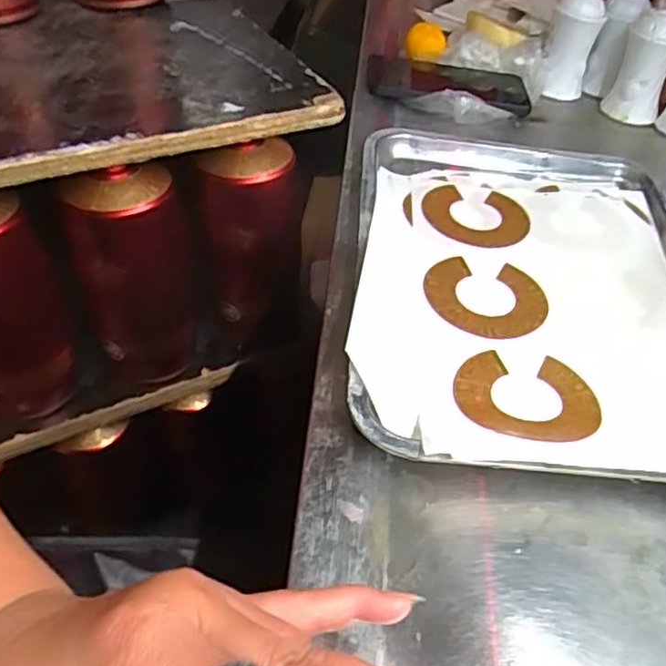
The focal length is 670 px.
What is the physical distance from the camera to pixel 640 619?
29.8 cm

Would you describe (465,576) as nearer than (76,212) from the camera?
Yes

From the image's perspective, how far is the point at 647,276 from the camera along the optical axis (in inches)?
18.98

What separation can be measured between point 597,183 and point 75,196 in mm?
412

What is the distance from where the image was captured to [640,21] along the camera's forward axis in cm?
67.6

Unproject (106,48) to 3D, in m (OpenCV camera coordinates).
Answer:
(-0.165, -0.209, 0.521)

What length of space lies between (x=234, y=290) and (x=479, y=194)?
215 mm

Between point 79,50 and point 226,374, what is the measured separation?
0.892 feet

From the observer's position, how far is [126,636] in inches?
7.66

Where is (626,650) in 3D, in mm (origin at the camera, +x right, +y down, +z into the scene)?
(132, 142, 287)

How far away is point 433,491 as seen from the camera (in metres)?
0.342

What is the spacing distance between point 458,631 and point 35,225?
1.202 feet

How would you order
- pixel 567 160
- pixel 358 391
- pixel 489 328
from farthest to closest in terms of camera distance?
pixel 567 160 > pixel 489 328 > pixel 358 391

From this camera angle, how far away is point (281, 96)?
47.8cm

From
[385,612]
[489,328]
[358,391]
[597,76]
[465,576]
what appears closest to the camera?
[385,612]

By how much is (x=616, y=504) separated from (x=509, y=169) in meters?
0.328

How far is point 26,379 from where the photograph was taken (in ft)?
1.694

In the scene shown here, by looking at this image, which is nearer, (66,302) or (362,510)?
(362,510)

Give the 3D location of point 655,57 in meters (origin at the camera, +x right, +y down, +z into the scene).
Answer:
(0.326, -0.278, 0.664)

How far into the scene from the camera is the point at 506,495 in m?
0.342

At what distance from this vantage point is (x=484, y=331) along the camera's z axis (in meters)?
0.430

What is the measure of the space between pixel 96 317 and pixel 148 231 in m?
0.076
